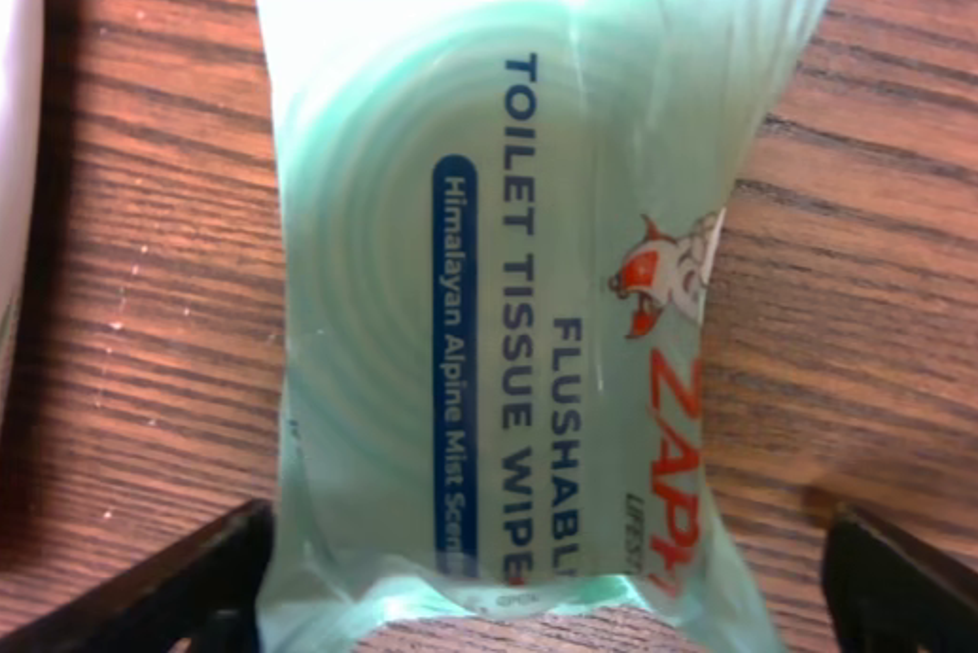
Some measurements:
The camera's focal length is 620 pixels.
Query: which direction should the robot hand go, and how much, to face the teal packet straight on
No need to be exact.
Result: 0 centimetres to the left / 6 centimetres up
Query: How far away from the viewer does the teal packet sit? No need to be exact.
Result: approximately 7 centimetres
